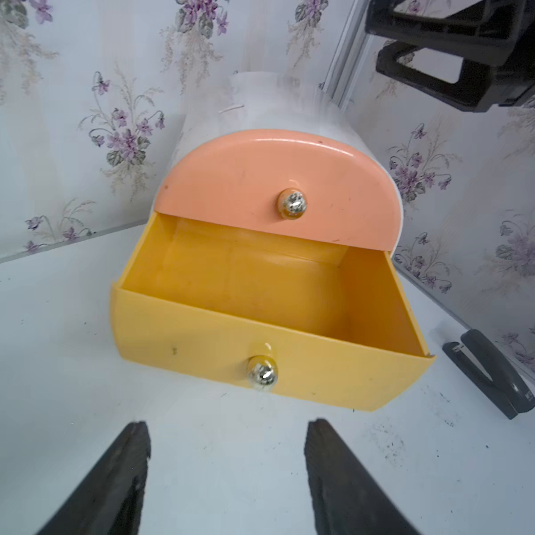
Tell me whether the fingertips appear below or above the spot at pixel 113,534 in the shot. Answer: Above
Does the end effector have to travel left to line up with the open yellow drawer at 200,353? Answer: Yes
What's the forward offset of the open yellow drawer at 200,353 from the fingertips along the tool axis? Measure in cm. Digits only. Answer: 10.6
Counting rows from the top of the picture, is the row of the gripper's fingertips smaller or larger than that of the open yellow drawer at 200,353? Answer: Larger
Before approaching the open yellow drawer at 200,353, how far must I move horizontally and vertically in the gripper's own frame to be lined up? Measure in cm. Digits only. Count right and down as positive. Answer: (-2.1, 6.6)
